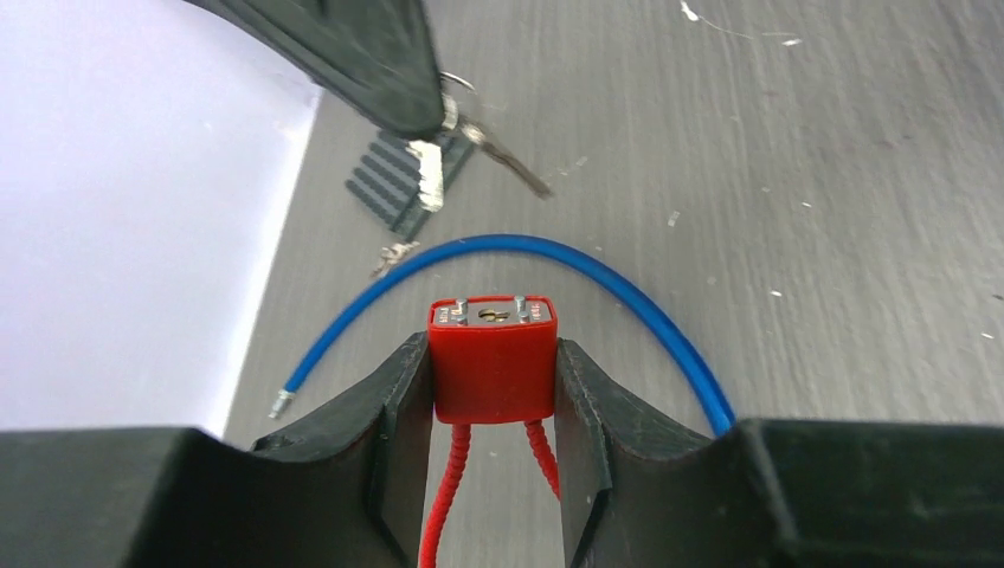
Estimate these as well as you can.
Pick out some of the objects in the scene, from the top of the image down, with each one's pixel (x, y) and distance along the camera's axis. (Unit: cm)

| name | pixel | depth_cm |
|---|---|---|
| gray ribbed block | [386, 179] | 51.1 |
| blue tube | [716, 407] | 23.9 |

